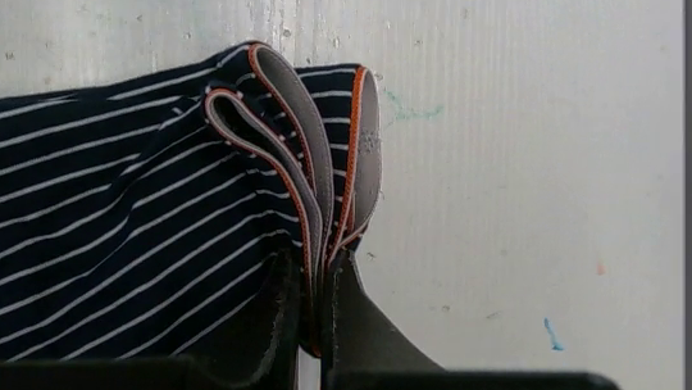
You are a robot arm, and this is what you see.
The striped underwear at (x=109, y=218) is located 6.0cm from the end effector's fingertips.
